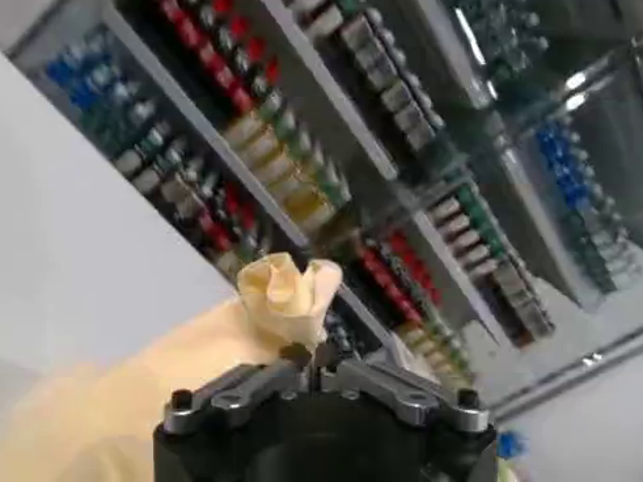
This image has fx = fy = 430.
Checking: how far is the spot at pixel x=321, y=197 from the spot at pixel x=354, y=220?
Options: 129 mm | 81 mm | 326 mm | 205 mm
129 mm
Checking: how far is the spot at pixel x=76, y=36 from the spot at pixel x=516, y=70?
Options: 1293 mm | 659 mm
1293 mm
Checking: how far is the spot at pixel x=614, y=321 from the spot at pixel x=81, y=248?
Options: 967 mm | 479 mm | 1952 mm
1952 mm
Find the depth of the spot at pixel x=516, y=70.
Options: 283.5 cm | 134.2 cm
134.2 cm
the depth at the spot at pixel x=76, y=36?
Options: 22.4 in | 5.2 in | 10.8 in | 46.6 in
46.6 in
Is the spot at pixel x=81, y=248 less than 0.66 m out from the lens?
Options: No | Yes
Yes
